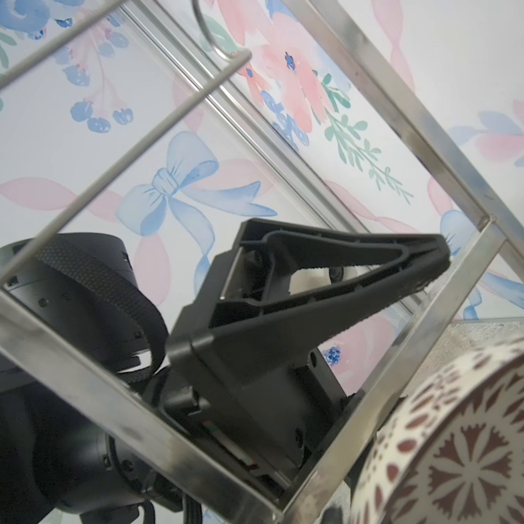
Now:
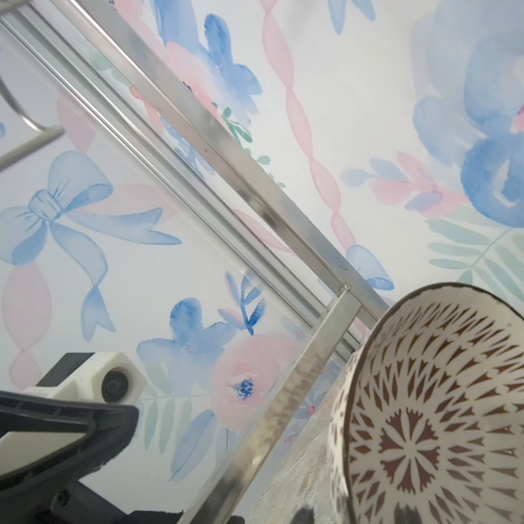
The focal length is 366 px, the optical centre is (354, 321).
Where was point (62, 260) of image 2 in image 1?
[178, 231]
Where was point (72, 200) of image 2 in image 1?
[185, 177]
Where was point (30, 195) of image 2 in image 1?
[153, 173]
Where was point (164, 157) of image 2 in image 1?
[263, 132]
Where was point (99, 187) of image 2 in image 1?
[207, 164]
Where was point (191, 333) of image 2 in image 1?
hidden
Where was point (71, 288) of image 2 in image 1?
[187, 257]
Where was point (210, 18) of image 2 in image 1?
out of view
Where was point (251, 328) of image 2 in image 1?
hidden
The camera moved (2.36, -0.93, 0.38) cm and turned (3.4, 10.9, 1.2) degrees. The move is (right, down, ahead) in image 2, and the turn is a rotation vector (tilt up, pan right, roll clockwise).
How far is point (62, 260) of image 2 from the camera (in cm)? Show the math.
Match in image 1: (178, 231)
Lens distortion: small, but non-square pixels can throw off triangulation
Depth by eye: about 42.1 cm
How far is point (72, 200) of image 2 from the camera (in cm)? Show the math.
Match in image 1: (185, 177)
Lens distortion: small, but non-square pixels can throw off triangulation
Depth by eye: about 43.1 cm
